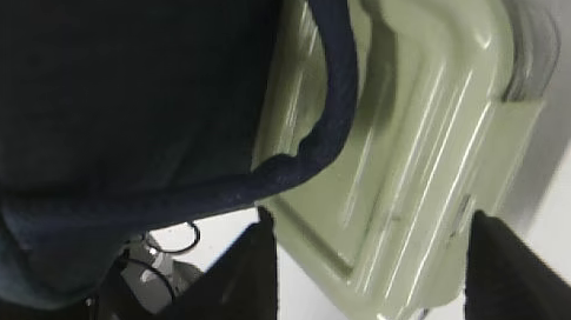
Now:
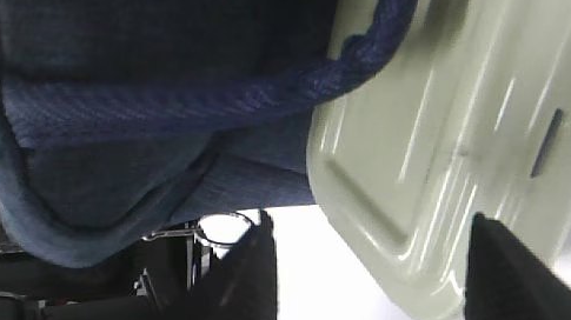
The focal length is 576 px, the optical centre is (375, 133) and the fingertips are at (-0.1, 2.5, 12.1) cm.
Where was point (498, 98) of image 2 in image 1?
[422, 183]
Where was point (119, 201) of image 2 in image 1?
[101, 266]
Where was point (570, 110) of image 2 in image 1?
[473, 194]
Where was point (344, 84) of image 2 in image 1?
[302, 178]
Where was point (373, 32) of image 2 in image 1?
[322, 137]
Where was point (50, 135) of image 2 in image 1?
[48, 239]
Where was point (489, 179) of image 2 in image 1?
[417, 238]
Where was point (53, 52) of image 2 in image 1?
[43, 171]
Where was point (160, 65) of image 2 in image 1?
[129, 155]
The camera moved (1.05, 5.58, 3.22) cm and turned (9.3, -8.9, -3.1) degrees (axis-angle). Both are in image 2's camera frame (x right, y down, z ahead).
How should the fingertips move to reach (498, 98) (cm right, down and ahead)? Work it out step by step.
Same point in image 1: (422, 183)
Lens distortion: small
With the camera's turn undone = (422, 183) rotated by (-9.3, 8.9, 3.1) degrees = (511, 287)
Shift in y = 287 - 98 = 189 px
Pixels from centre = 287 - 133 = 154 px
Depth = (focal length * move down - pixels from centre * move ahead) / shift = (576 * 5.58 - 154 * 3.22) / 189 = (3214.08 - 495.88) / 189 = 2718.2 / 189 = 14.4 cm
Right of the camera = (x - centre x) * depth / focal length = (498 - 375) * 14.4 / 576 = 3.1 cm
Down from the camera = (y - centre y) * depth / focal length = (98 - 133) * 14.4 / 576 = -0.9 cm
From the fingertips = (right, down, depth) - fingertips = (3.1, -0.9, 14.4) - (-0.1, 2.5, 12.1) = (3.2, -3.4, 2.3) cm
If I closed now, would that point be between the fingertips? no
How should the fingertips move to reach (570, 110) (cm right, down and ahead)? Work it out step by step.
Same point in image 1: (473, 194)
Lens distortion: small
With the camera's turn undone = (473, 194) rotated by (-9.3, 8.9, 3.1) degrees = (567, 304)
Shift in y = 304 - 110 = 194 px
Pixels from centre = 304 - 133 = 171 px
Depth = (focal length * move down - pixels from centre * move ahead) / shift = (576 * 5.58 - 171 * 3.22) / 194 = (3214.08 - 550.62) / 194 = 2663.46 / 194 = 13.7 cm
Right of the camera = (x - centre x) * depth / focal length = (570 - 375) * 13.7 / 576 = 4.6 cm
Down from the camera = (y - centre y) * depth / focal length = (110 - 133) * 13.7 / 576 = -0.5 cm
From the fingertips = (right, down, depth) - fingertips = (4.6, -0.5, 13.7) - (-0.1, 2.5, 12.1) = (4.7, -3.0, 1.6) cm
If I closed now, would that point be between the fingertips? no
